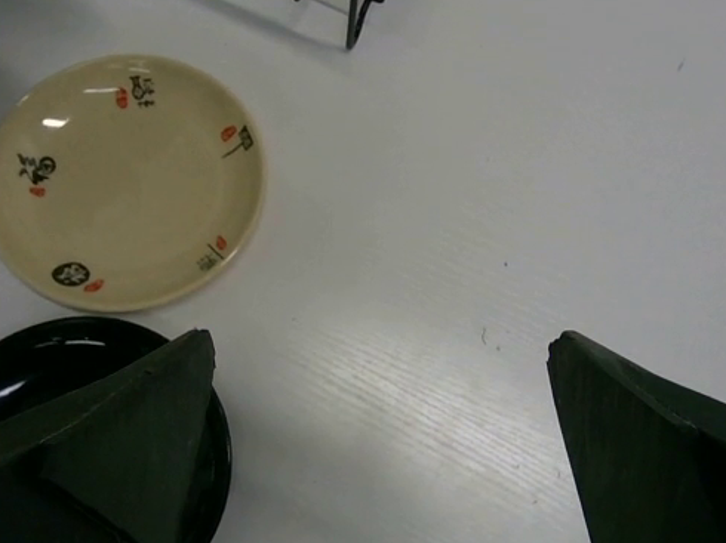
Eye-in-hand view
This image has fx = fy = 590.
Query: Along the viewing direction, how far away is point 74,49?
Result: Around 0.358 metres
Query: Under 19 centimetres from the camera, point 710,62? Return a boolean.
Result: False
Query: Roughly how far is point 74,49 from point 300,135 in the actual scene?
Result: Around 0.147 metres
